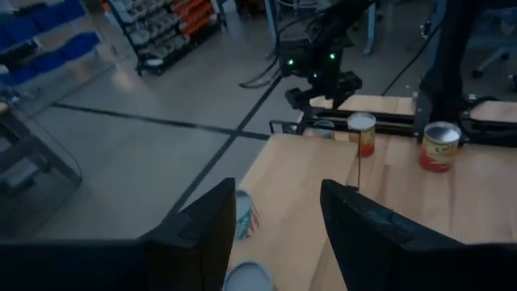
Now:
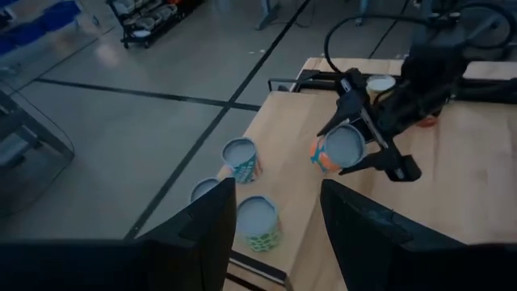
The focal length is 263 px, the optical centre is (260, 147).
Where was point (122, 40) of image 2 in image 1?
[136, 69]
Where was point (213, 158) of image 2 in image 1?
hidden
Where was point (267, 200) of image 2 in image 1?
[262, 267]
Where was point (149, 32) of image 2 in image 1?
[161, 61]
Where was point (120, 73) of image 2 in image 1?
[133, 99]
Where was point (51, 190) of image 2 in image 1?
[56, 216]
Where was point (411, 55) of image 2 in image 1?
moved
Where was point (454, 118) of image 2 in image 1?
[470, 164]
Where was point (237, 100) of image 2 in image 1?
[244, 129]
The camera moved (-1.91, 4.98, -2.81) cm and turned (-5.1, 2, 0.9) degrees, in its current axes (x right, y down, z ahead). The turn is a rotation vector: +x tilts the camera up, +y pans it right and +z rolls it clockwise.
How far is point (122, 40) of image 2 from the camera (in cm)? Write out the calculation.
Same point in image 1: (136, 69)
Lens distortion: small
Corrected for the turn = (136, 69) rotated by (5.1, -2, -0.9) degrees = (119, 43)
Disparity in x = 119 - 122 = -3 px, too small to triangulate
Depth by eye ≈ 398.9 cm
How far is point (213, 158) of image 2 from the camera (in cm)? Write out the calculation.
Same point in image 1: hidden, so can't triangulate
Depth by eye ≈ 200.8 cm
